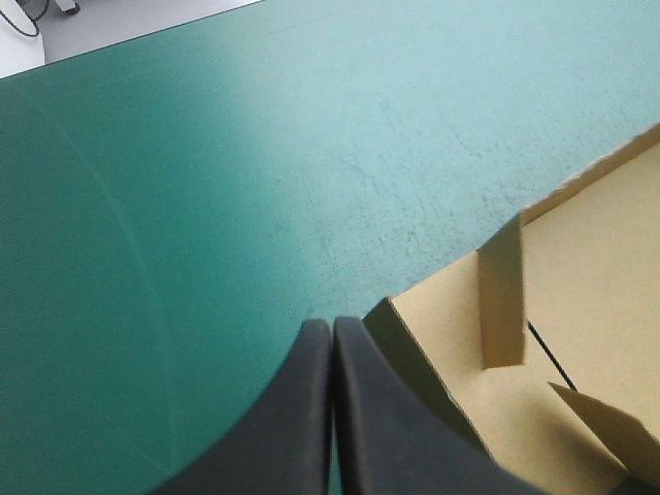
**Question:** what depth is the point at 361,475 at
Measure in cm. Answer in JSON.
**Answer:** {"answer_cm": 6.2}

**Question:** In terms of distance from the camera, by what margin does the bare teal-green cover at 207,206 exceed the point at 270,462 in cm? Answer in JSON.
**Answer:** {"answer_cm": 39.8}

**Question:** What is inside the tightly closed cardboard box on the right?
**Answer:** The box isn't closed; its top is open

**Question:** distance camera the point at 259,183
Measure in cm. Answer in JSON.
**Answer:** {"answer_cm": 46.9}

**Question:** distance between the point at 259,183 and the bare teal-green cover at 207,206 in cm? Answer in JSON.
**Answer:** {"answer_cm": 5.1}

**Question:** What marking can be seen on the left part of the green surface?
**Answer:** A faint, lighter curved line runs down the left part of the green surface.

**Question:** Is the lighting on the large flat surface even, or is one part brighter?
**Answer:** Uneven, brighter toward the upper right

